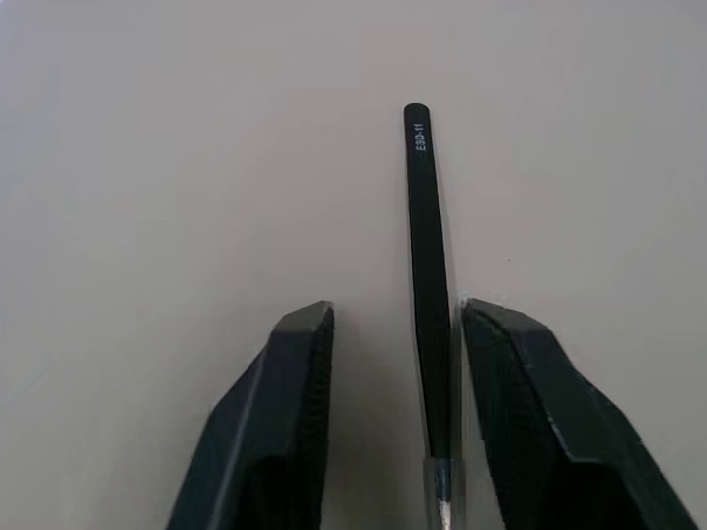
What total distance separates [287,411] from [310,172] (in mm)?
72

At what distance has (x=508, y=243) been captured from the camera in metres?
0.108

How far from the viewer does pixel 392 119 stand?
0.427 ft

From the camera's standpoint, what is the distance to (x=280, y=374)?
0.067 metres

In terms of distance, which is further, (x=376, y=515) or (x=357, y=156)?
(x=357, y=156)

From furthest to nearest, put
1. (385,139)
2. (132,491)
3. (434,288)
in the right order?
(385,139) → (434,288) → (132,491)

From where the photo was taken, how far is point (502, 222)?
111 mm

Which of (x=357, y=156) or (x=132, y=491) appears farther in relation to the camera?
(x=357, y=156)

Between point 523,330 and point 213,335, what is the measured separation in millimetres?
60

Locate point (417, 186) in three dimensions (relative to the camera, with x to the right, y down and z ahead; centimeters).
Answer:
(1.6, -1.9, 11.5)

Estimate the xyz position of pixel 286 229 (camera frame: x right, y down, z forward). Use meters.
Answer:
(-0.016, -0.008, 0.110)

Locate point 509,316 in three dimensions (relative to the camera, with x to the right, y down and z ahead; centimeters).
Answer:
(2.7, 0.9, 8.1)

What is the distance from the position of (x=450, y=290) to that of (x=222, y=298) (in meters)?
0.049

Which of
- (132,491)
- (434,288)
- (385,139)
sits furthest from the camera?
(385,139)

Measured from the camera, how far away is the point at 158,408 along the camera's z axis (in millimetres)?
87

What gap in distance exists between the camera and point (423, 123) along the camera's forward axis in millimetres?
127

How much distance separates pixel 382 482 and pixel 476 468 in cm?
1.7

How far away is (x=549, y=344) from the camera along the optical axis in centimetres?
6.9

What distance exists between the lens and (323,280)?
0.336 feet

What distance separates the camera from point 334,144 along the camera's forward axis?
125 millimetres
